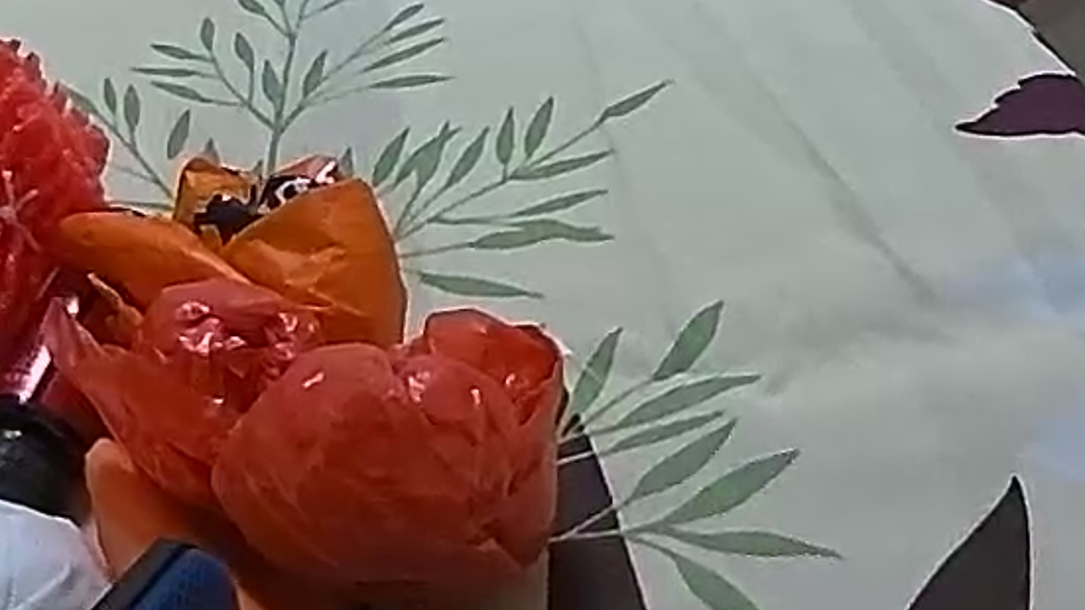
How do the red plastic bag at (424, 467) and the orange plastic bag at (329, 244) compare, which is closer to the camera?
The red plastic bag
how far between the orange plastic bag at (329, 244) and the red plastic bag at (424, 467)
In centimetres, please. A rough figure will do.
6 cm
